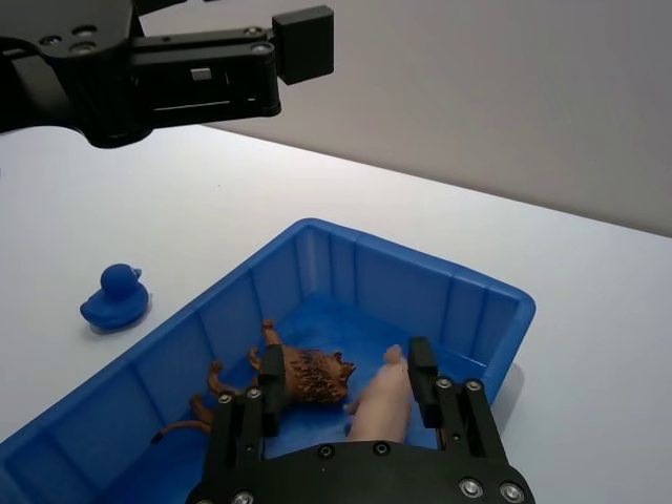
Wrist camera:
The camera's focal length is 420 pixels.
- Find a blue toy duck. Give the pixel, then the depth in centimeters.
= (113, 297), 33.8 cm
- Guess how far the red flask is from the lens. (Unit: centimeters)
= Not visible.
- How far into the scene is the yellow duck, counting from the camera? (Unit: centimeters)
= Not visible.
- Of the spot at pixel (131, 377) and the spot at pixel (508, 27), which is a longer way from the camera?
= spot at pixel (508, 27)
